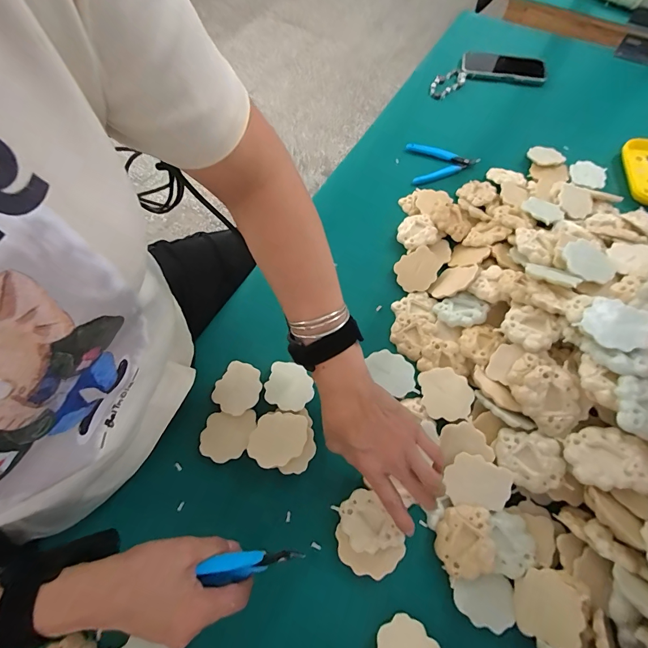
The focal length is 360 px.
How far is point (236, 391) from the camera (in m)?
0.440
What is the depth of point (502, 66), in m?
0.759
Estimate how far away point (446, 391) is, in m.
0.428
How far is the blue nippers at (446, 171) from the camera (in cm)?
63.3
